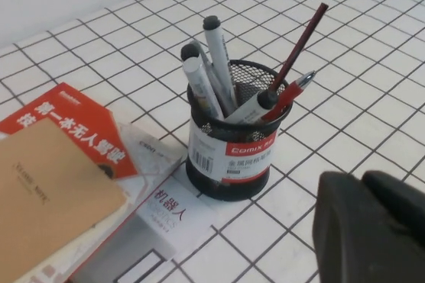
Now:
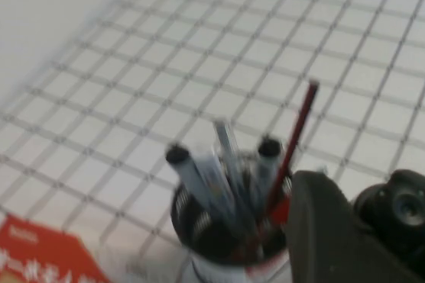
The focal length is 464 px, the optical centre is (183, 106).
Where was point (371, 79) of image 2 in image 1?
[393, 70]
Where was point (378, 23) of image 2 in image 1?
[417, 37]
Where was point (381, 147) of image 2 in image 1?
[381, 114]
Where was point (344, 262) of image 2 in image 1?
on the gripper
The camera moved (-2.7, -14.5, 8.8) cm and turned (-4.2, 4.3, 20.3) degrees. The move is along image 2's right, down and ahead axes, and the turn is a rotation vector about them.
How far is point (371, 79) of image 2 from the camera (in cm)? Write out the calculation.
Same point in image 1: (393, 70)
Lens distortion: small
With the camera's turn undone = (393, 70) rotated by (4.2, -4.3, -20.3) degrees = (325, -26)
Disparity in y = -26 - 79 = -105 px
Pixels from centre = -26 - 106 = -132 px
Depth = (focal length * move down - pixels from centre * move ahead) / disparity = (464 * (-14.5) - (-132) * 8.8) / (-105) = (-6728 - (-1161.6)) / (-105) = -5566.4 / (-105) = 53.0 cm
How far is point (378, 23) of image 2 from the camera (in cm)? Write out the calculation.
Same point in image 1: (417, 37)
Lens distortion: small
With the camera's turn undone = (417, 37) rotated by (4.2, -4.3, -20.3) degrees = (336, -65)
Disparity in y = -65 - 23 = -88 px
Pixels from centre = -65 - 106 = -171 px
Depth = (focal length * move down - pixels from centre * move ahead) / disparity = (464 * (-14.5) - (-171) * 8.8) / (-88) = (-6728 - (-1504.8)) / (-88) = -5223.2 / (-88) = 59.4 cm
